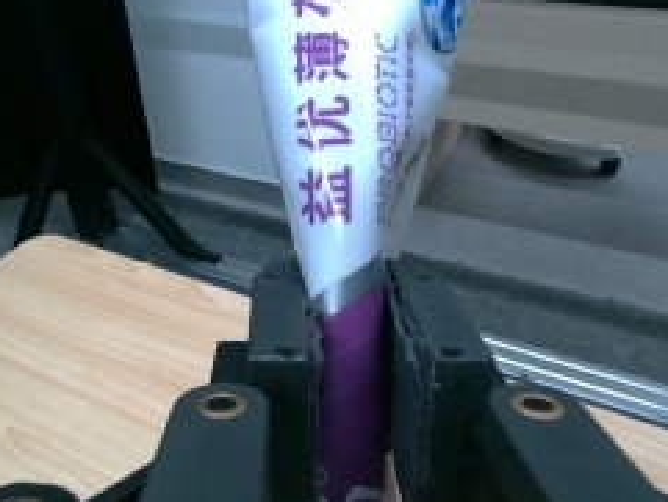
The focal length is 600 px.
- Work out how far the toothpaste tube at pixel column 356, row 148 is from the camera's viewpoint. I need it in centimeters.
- About 9cm
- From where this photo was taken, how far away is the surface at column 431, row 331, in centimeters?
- About 8cm
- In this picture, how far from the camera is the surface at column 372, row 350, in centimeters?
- About 9cm
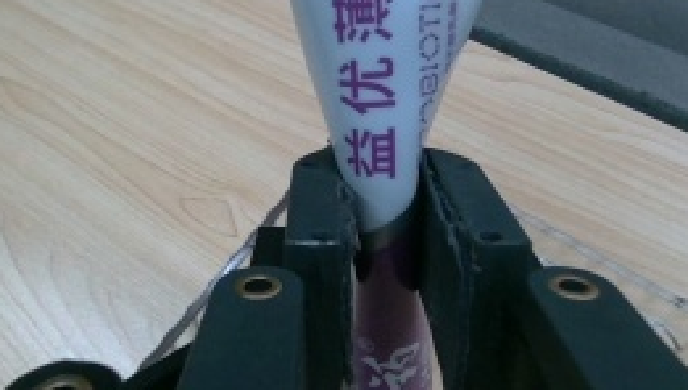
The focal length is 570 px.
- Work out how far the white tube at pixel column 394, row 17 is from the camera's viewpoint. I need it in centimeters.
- About 8cm
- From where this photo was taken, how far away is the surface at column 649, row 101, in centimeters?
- About 122cm
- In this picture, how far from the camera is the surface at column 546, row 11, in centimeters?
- About 138cm
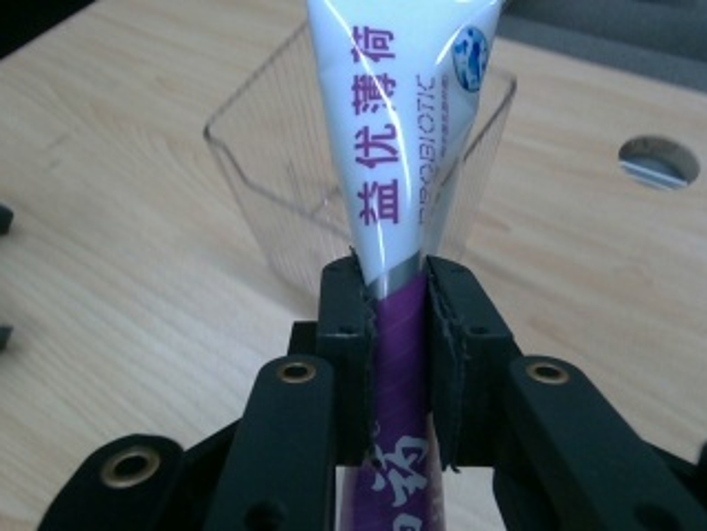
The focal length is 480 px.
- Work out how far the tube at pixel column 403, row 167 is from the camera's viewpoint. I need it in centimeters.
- About 9cm
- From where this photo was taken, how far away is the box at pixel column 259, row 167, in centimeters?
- About 25cm
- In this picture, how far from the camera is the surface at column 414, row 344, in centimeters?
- About 9cm
